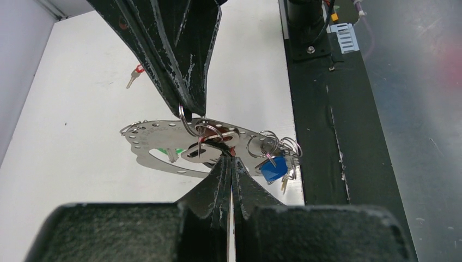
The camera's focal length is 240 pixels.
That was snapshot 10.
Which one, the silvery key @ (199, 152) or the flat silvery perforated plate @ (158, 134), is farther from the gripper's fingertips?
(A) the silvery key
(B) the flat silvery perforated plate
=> (B)
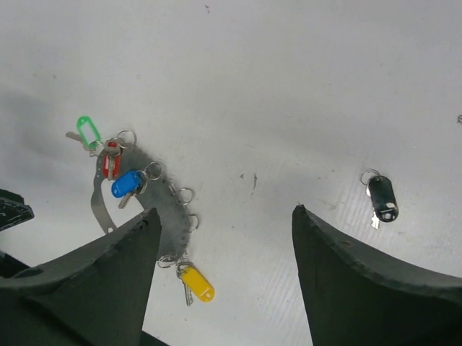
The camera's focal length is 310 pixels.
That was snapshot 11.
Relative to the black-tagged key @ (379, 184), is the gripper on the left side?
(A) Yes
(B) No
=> (A)
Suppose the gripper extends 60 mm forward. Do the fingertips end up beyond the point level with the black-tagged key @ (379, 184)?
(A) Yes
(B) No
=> (B)
